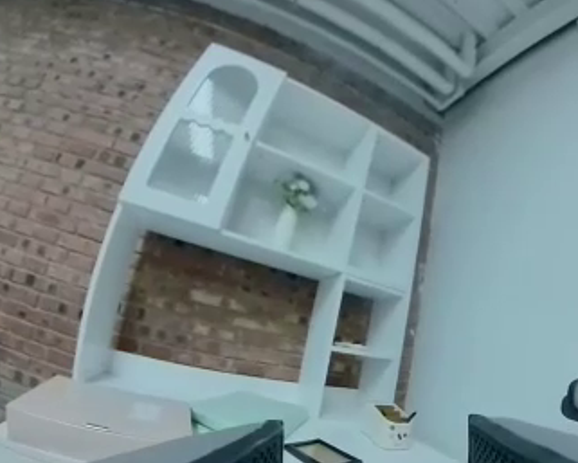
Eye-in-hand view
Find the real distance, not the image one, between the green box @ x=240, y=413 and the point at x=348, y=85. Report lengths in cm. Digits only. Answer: 166.3
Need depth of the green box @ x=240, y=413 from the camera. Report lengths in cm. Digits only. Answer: 63.3
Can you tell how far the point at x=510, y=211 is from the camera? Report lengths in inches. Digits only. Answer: 35.7
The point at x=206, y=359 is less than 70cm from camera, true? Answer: No
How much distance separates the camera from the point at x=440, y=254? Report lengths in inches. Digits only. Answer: 49.2
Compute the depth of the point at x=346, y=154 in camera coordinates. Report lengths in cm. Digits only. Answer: 128.3
